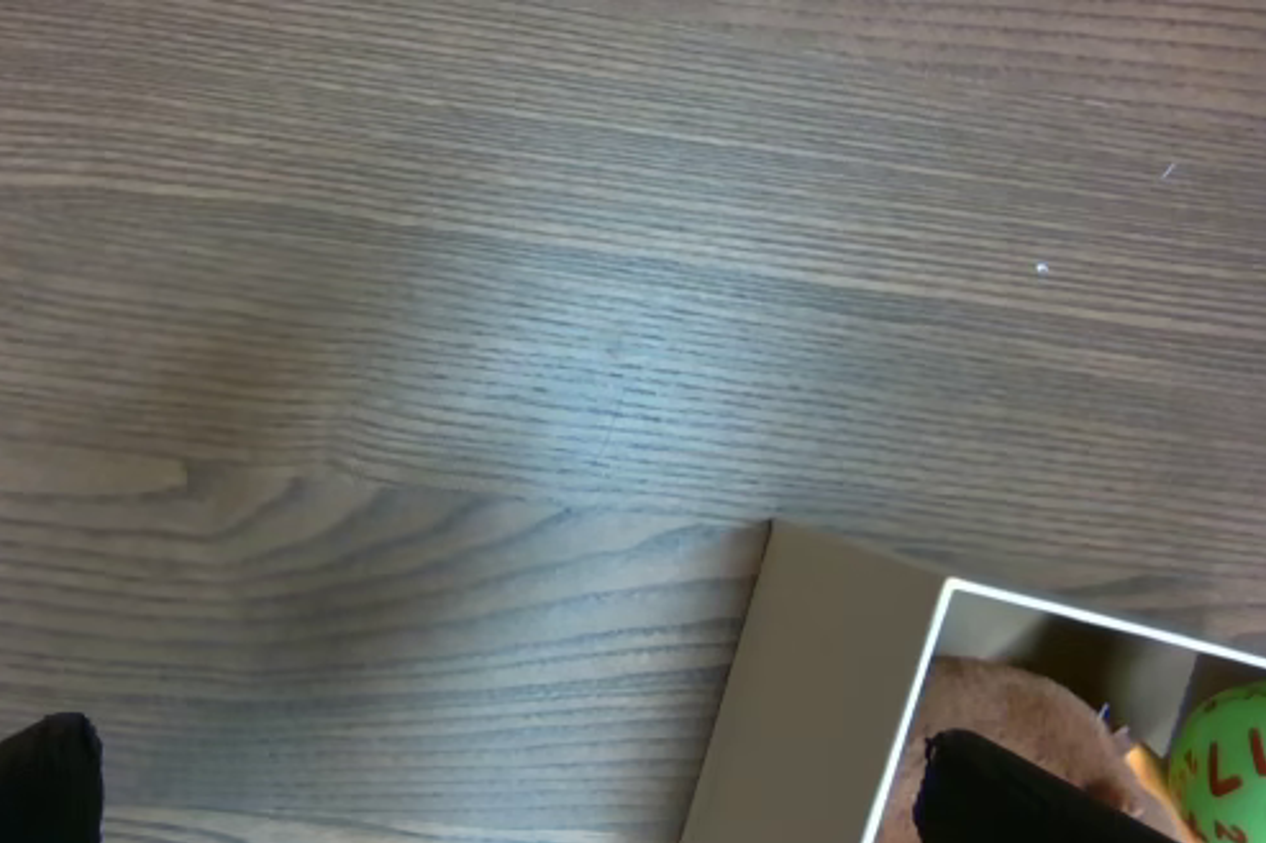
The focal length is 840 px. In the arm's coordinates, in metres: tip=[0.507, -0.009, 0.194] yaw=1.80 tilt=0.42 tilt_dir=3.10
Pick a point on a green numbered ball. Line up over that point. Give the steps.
Green numbered ball: pixel (1251, 754)
Where the gripper would land: (449, 528)
Error right in the image ≈ 0.216 m
Error up in the image ≈ -0.052 m
Image right, in the arm's axes = (cos(yaw), sin(yaw)) = (cos(1.80), sin(1.80)) = (-0.227, 0.974)
Image up, in the arm's axes = (-sin(yaw), cos(yaw)) = (-0.974, -0.227)
Move = error right * image right + error up * image up = 0.216 * (-0.227, 0.974) + (-0.052) * (-0.974, -0.227) = (0.002, 0.222) m
New position = tip + move = (0.507, -0.009) + (0.002, 0.222) = (0.509, 0.213) m
Distance to move = sqrt(0.002^2 + 0.222^2) = 0.222 m
Lined up already (within 0.02 m)? 0.222 >= 0.02, so no
